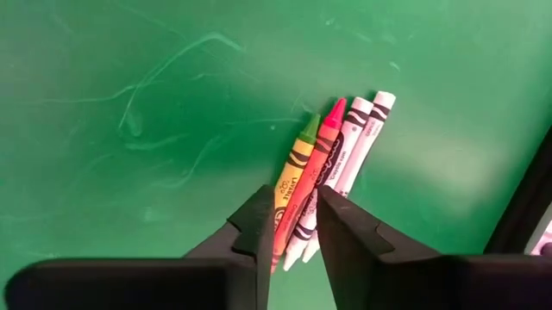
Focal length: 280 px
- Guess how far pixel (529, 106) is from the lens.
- approx. 16.1 centimetres
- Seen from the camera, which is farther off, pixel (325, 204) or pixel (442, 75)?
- pixel (442, 75)
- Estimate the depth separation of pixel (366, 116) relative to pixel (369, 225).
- approx. 5.6 centimetres
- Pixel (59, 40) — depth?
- approx. 9.8 centimetres
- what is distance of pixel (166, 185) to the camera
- approx. 12.2 centimetres
